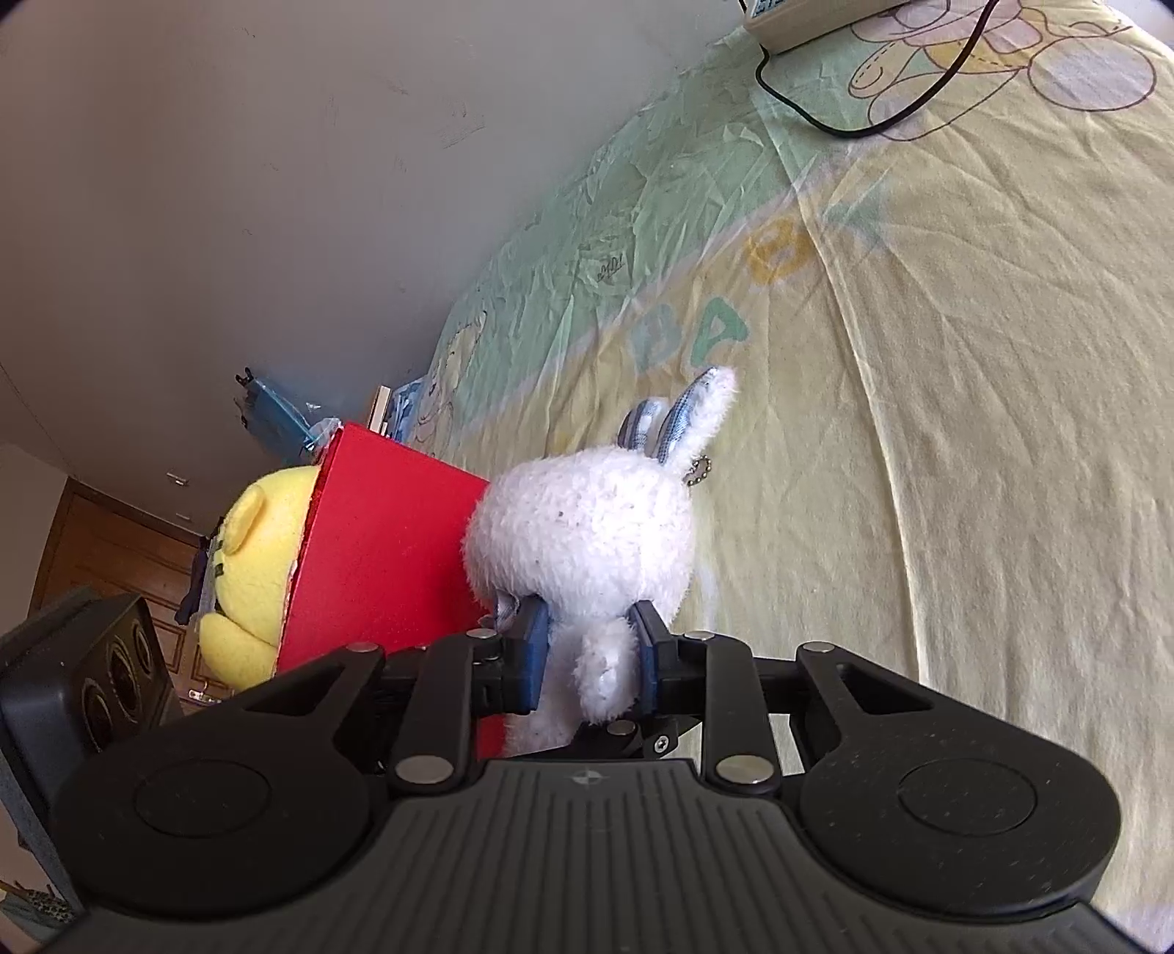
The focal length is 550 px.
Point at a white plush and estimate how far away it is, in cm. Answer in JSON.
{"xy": [593, 531], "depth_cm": 13.8}
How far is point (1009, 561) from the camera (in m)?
0.114
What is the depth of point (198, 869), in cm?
3.2
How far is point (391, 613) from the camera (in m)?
0.235
